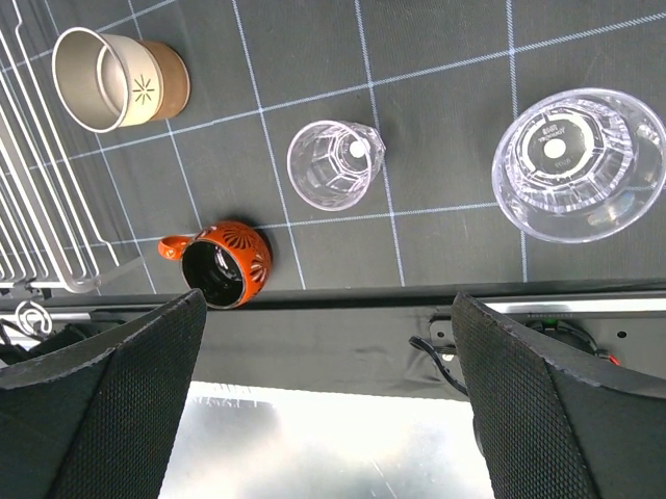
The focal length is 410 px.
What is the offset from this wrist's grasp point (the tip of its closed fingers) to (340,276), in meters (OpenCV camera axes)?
(0.009, 0.008, 0.253)

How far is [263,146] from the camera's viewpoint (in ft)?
1.242

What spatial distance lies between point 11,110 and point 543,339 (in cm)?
60.7

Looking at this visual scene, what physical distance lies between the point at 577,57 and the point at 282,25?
22.1cm

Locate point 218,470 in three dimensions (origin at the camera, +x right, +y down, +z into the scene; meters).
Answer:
(-0.172, 0.327, 0.597)

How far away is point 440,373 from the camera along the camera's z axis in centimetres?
39.5

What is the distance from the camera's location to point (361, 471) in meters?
0.487

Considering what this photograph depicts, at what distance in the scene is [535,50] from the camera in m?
0.276

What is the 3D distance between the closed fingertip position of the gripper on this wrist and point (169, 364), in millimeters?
58

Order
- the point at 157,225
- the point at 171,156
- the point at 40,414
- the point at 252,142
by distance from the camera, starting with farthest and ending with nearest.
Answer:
the point at 157,225
the point at 171,156
the point at 252,142
the point at 40,414

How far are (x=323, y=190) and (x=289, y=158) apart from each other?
1.52 inches

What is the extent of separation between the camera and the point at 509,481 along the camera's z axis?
10.0cm

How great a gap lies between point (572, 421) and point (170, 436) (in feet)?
0.343

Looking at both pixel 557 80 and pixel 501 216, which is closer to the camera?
pixel 557 80

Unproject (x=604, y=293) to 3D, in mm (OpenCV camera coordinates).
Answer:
(213, 35, 319)

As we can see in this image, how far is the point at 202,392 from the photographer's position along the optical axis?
1.781ft

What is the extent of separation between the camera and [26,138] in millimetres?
488

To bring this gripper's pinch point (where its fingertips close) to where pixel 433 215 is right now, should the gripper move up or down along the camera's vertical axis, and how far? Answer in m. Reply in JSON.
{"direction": "up", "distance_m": 0.046}

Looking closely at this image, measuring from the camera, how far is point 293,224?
0.399 m

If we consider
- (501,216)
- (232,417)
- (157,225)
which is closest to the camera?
(501,216)

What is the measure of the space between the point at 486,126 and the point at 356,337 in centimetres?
23.4

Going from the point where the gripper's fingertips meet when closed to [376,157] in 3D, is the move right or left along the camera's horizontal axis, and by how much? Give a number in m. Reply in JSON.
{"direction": "right", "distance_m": 0.034}

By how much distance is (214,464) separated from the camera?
23.38 inches

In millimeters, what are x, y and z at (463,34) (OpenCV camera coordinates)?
(92, -153, 288)

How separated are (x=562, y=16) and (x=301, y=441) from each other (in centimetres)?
49.9

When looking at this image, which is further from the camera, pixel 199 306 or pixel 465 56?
pixel 465 56

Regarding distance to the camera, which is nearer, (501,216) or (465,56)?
(465,56)
